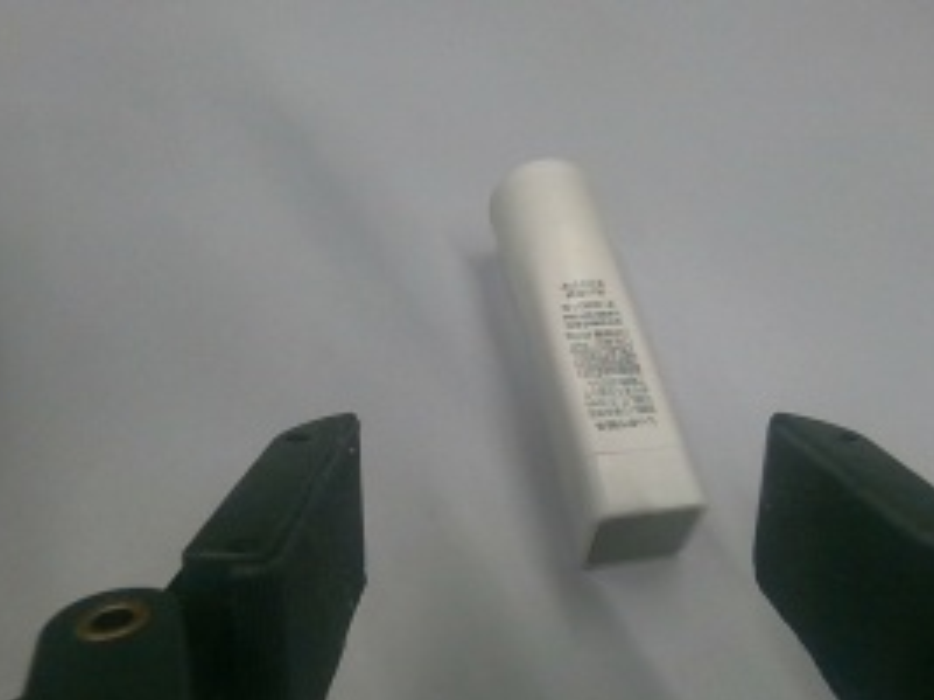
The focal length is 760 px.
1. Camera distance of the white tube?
approx. 137 mm
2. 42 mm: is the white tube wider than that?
no
